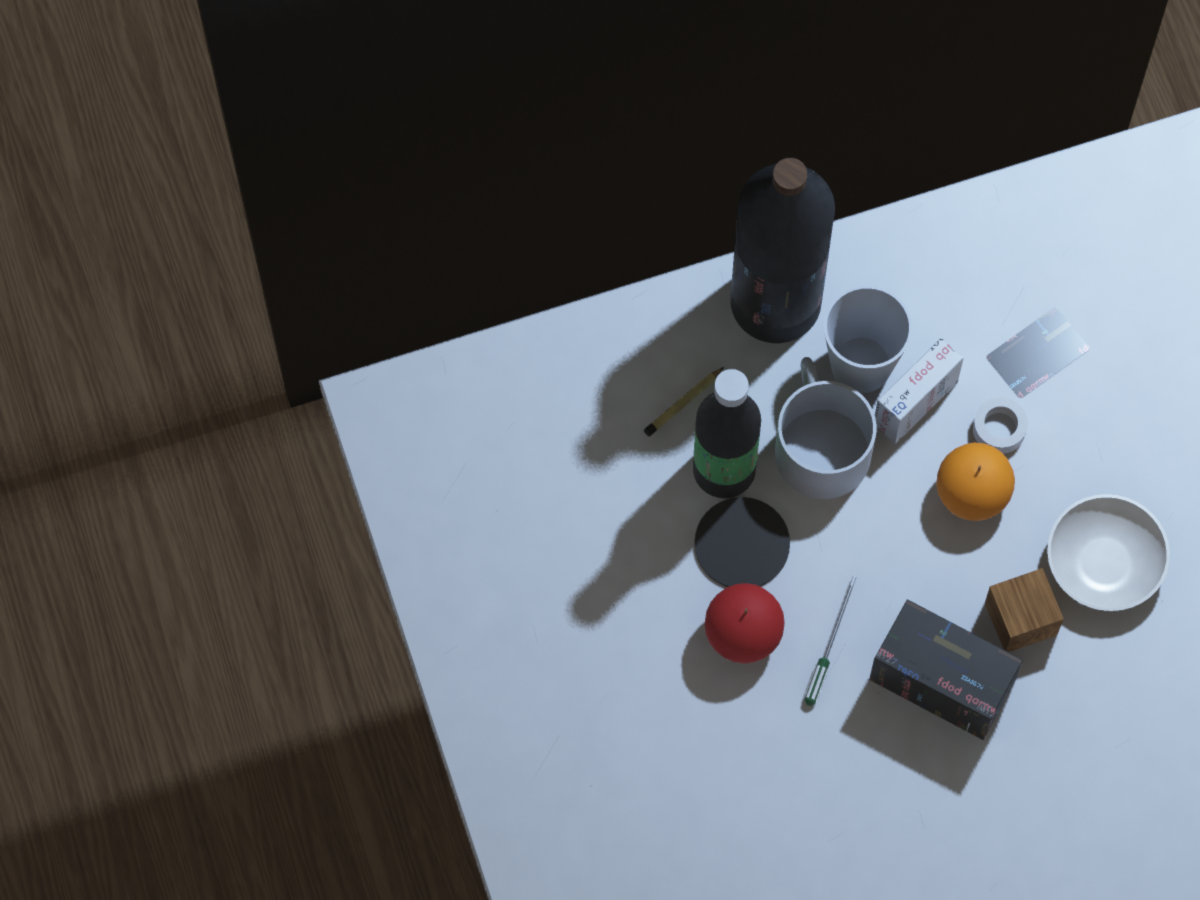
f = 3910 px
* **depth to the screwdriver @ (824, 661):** 364 cm
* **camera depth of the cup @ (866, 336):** 375 cm
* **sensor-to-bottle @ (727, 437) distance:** 356 cm
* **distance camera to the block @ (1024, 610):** 361 cm
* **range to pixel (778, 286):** 361 cm
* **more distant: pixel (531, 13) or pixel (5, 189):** pixel (5, 189)
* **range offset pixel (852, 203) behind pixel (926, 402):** 81 cm
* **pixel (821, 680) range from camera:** 363 cm
